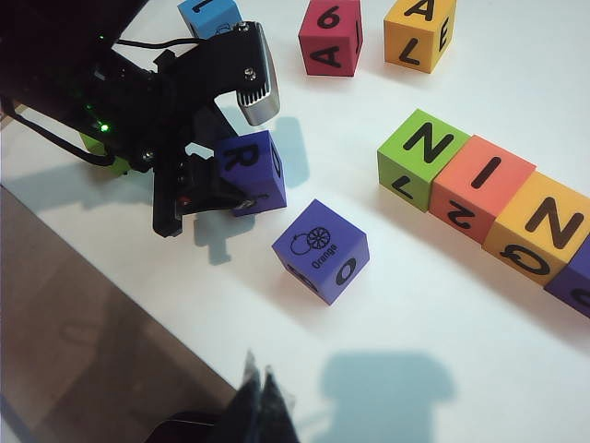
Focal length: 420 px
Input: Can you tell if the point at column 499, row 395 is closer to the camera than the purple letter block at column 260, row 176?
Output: yes
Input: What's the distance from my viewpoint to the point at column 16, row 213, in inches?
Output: around 58.4 inches
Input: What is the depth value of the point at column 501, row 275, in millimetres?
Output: around 326 millimetres
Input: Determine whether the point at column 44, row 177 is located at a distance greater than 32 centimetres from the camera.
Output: yes
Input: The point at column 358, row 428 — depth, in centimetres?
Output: around 30.2 centimetres
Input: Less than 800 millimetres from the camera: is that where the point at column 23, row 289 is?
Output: no
